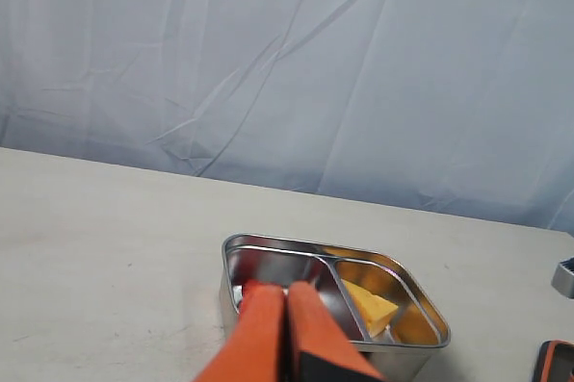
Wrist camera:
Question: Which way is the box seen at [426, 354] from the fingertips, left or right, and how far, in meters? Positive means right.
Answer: 0.133

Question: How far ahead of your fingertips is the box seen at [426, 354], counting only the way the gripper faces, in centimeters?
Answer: 25.8

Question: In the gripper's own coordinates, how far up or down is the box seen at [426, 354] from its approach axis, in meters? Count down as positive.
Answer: 0.221

